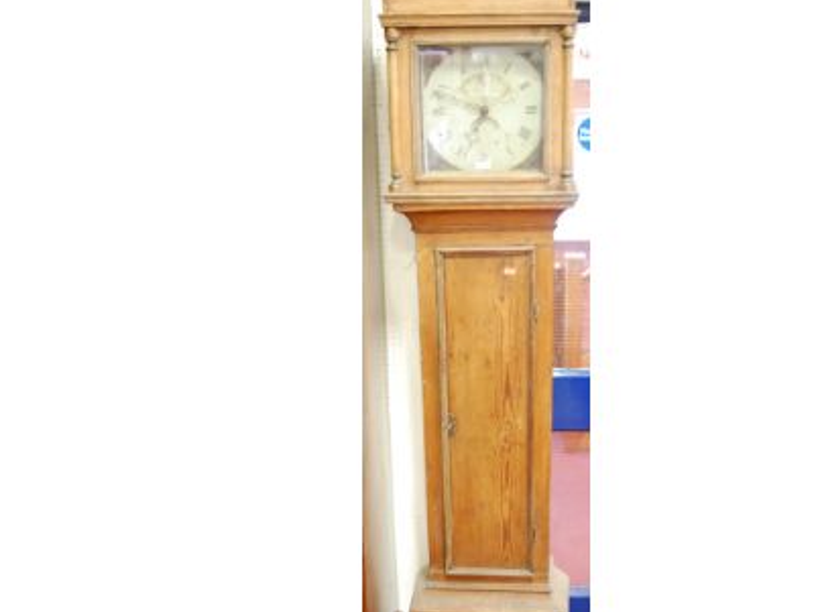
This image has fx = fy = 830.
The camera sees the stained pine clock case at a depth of 7 ft.
